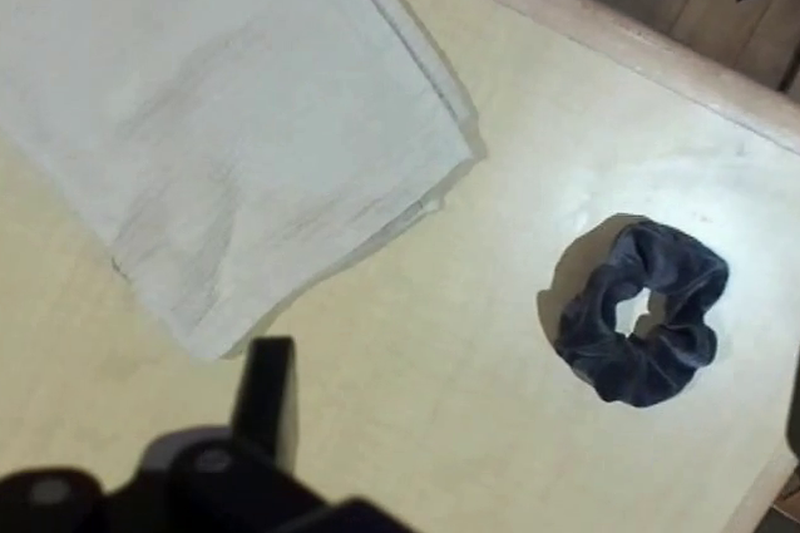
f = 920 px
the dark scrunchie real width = 3.2 inches
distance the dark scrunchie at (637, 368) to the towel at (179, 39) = 11.6 inches
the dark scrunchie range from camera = 19.7 inches
